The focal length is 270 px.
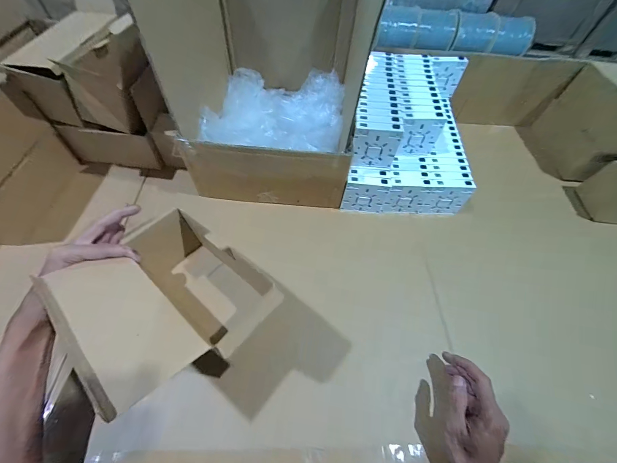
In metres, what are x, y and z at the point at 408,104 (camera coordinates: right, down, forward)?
(0.191, -0.243, 0.523)

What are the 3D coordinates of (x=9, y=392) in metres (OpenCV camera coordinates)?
(-0.322, 0.174, 0.294)

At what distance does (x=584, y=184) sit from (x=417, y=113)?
18.59 inches

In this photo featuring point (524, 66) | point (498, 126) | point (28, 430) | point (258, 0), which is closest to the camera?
point (28, 430)

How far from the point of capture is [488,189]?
0.812 meters

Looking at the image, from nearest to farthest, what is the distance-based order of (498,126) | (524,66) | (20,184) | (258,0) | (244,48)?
(20,184) < (258,0) < (244,48) < (524,66) < (498,126)

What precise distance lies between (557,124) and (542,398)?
2.167 feet

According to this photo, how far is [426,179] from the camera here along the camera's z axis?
1.767ft

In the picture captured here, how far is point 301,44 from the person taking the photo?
592 mm

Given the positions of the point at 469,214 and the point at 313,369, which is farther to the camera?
the point at 469,214

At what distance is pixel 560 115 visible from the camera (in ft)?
2.243

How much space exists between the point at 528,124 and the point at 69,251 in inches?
41.88

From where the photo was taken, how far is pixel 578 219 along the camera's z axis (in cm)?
63.2

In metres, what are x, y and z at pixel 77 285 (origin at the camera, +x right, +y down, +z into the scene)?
(-0.251, 0.058, 0.296)

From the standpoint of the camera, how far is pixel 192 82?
71.9cm

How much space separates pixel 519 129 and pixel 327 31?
2.053ft

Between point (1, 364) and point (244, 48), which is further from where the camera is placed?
point (244, 48)

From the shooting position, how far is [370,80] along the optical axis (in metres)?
0.551

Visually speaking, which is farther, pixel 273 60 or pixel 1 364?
pixel 273 60

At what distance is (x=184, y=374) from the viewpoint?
39.7 centimetres

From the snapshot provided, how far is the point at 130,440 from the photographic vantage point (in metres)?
0.352

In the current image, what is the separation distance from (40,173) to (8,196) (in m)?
0.069

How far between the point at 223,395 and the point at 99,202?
0.457 m
